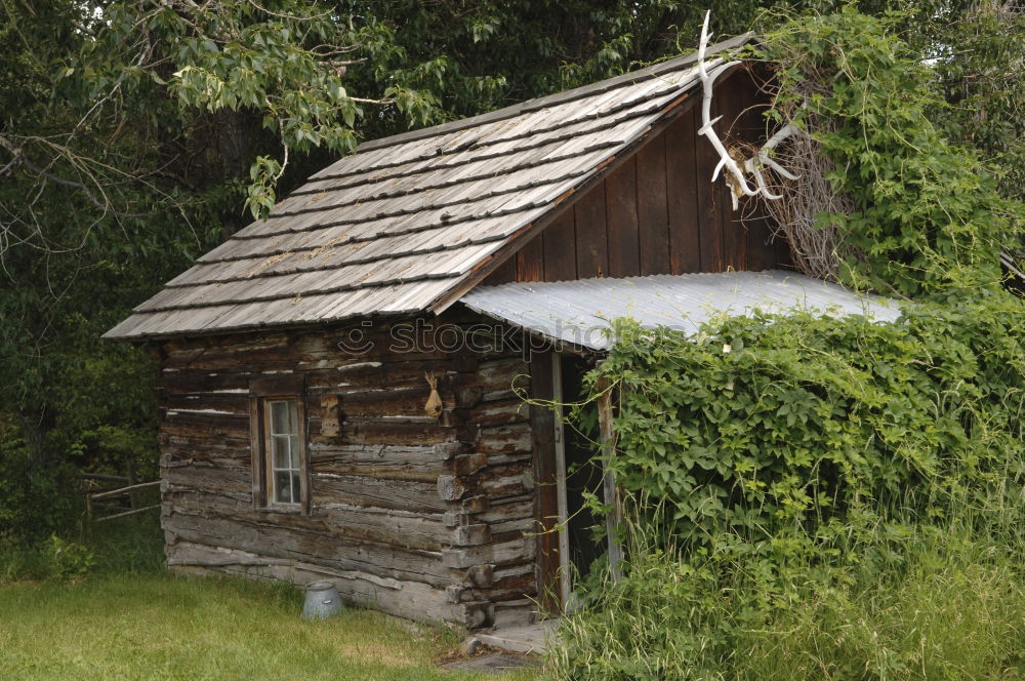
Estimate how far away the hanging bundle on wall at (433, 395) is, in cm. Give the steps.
Edge pixels: (434, 375), (432, 418)
Physical span ≈ 31.4 cm
Span in the image = sqrt((434 - 432)^2 + (418 - 375)^2) = 43 px
Focal length ≈ 1090 px
Depth = focal length * physical span / span in the image = 1090 * 31.4 / 43 = 796.0 cm
